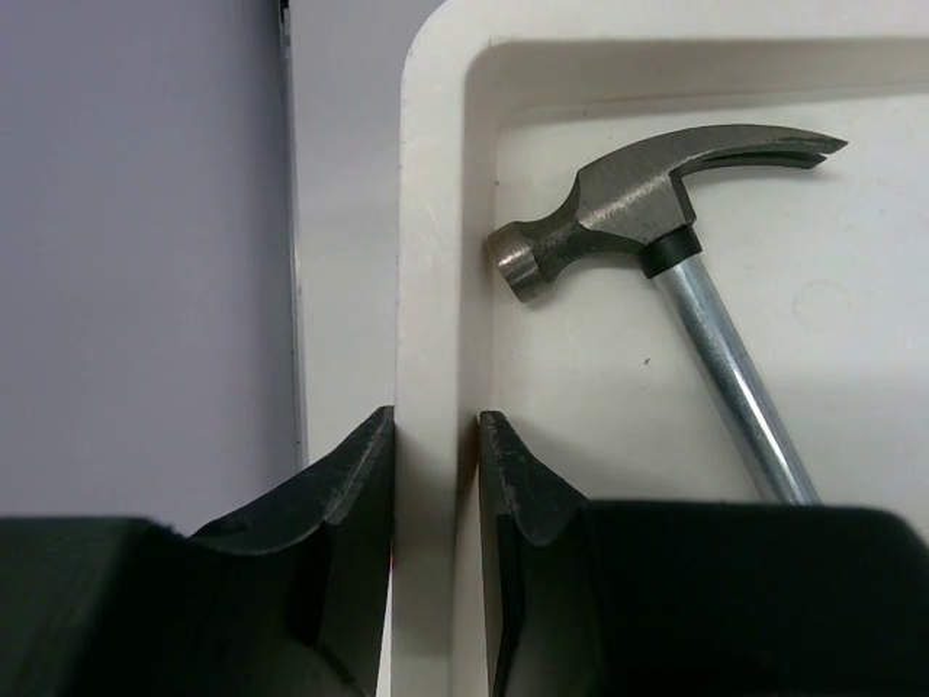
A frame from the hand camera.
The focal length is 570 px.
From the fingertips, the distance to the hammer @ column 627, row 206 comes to 7cm.
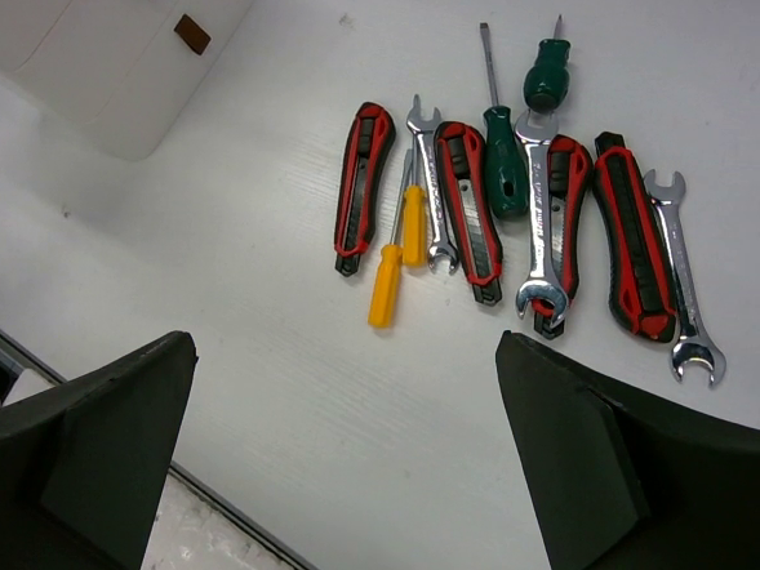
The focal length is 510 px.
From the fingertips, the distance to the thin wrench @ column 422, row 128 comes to 33cm.
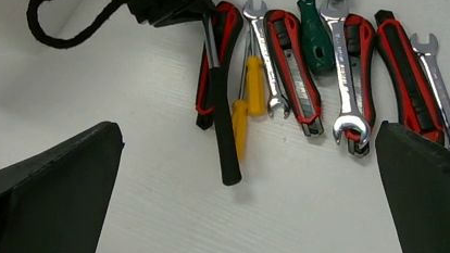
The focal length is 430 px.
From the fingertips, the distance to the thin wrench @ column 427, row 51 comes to 35cm.
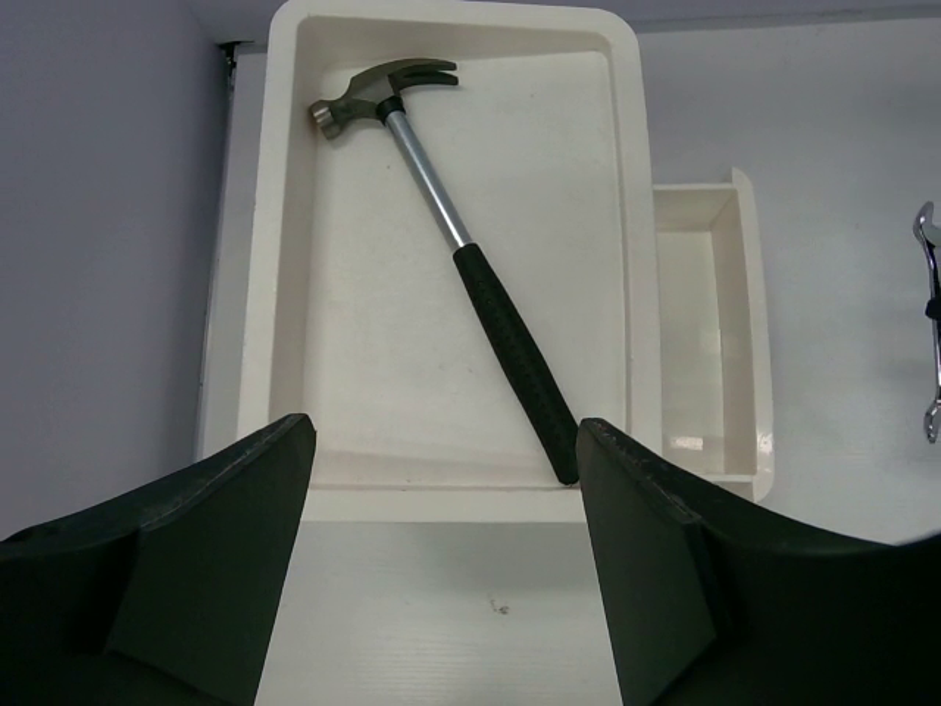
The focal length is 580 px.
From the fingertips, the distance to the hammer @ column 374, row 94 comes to 23cm.
